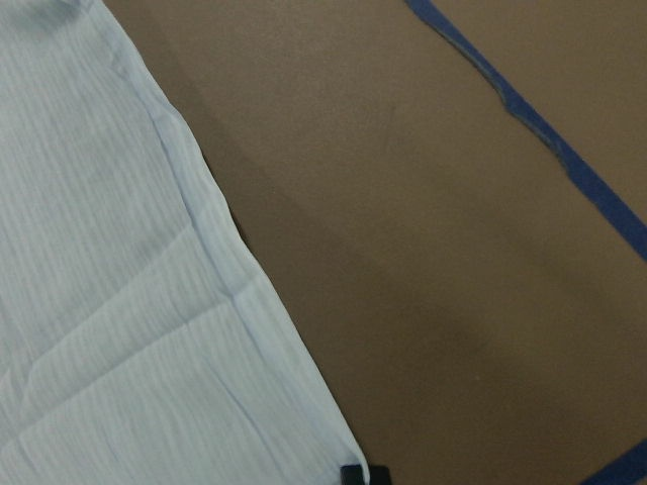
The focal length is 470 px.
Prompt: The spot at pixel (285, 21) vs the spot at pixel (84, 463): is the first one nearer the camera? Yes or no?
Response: No.

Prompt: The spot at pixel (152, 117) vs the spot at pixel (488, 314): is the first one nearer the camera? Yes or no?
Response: No.

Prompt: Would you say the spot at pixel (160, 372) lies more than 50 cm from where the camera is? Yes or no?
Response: No.

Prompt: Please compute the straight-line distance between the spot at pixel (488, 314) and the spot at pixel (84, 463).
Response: Around 19.1 cm.

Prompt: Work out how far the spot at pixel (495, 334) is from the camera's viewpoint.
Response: Around 19.2 cm.

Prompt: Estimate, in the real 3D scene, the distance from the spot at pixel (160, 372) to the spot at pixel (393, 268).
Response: Around 11.5 cm.

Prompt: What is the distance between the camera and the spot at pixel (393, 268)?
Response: Around 20.6 cm.

